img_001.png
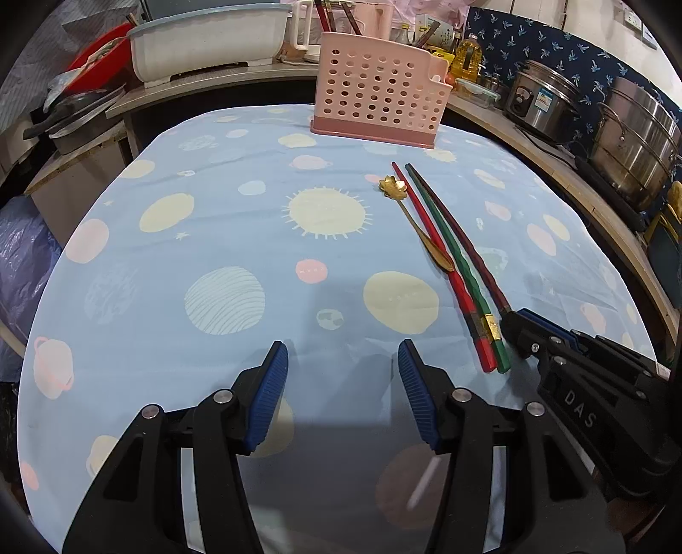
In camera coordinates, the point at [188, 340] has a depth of 4.7 in.
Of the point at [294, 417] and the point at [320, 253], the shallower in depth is the point at [294, 417].
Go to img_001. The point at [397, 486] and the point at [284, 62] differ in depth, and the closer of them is the point at [397, 486].
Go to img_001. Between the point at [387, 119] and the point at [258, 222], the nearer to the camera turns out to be the point at [258, 222].
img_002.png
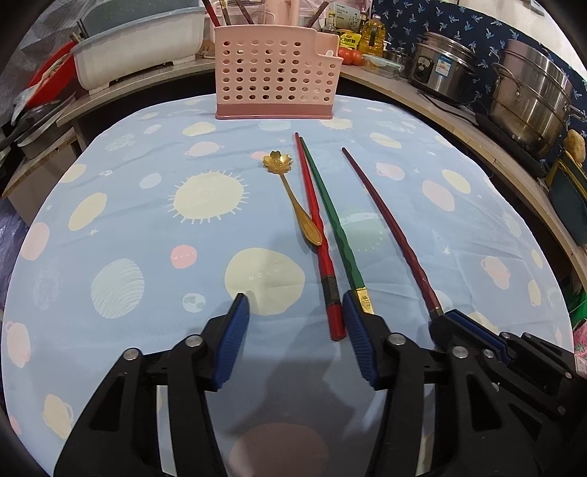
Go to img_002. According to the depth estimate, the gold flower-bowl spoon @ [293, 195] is 7.3 in from the camera.
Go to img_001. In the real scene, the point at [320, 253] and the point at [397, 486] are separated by 5.6 in, point to point.
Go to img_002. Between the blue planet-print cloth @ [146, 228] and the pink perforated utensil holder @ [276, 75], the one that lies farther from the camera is the pink perforated utensil holder.
